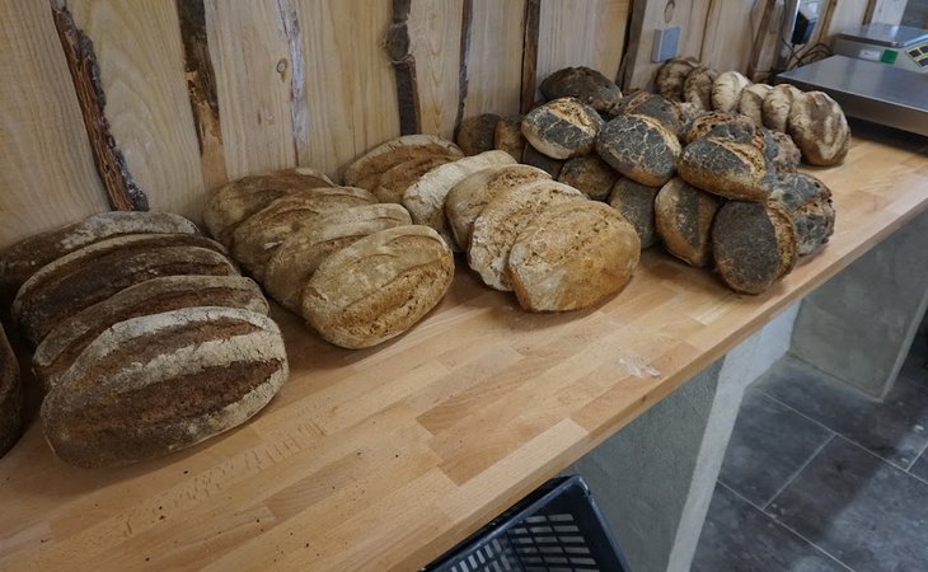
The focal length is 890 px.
- distance from camera to the crusty bread roll seen at <164, 385>: 874mm.
- the crusty bread roll seen at <164, 385> real-world length: 250mm.
